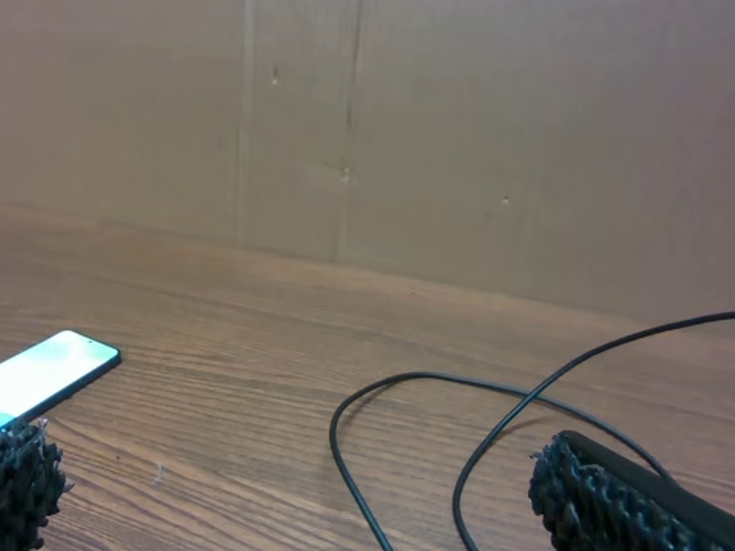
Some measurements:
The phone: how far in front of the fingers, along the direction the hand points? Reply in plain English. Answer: Looks like 23.9 centimeters.
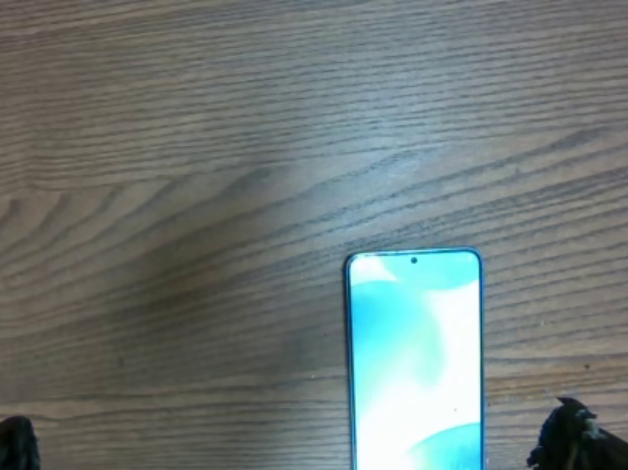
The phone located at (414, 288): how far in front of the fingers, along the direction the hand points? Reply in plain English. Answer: Looks like 17.0 centimeters.
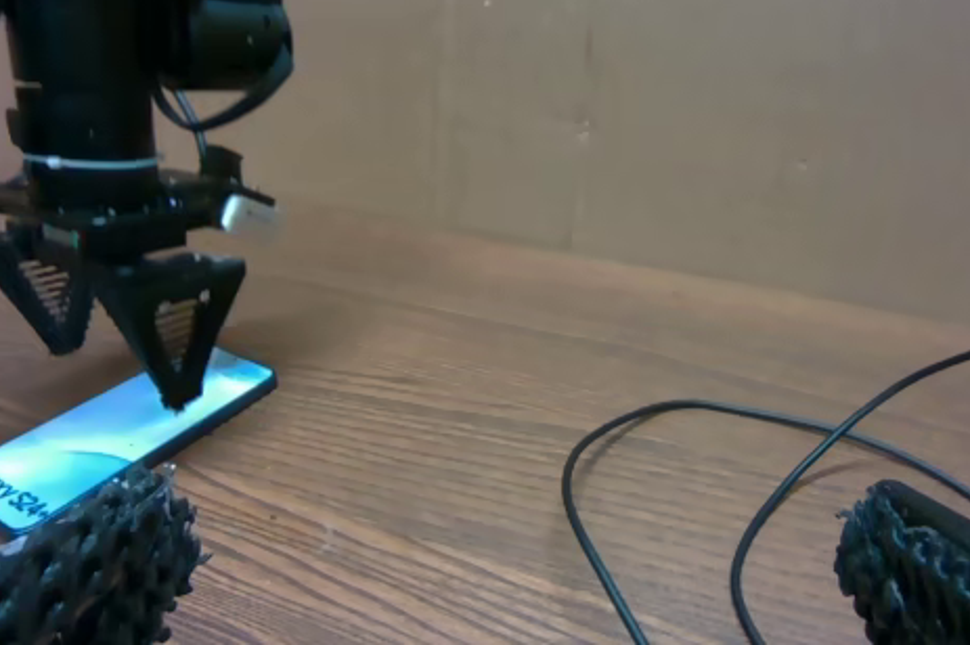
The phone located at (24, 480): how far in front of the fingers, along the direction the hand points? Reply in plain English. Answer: Looks like 18.9 centimeters.
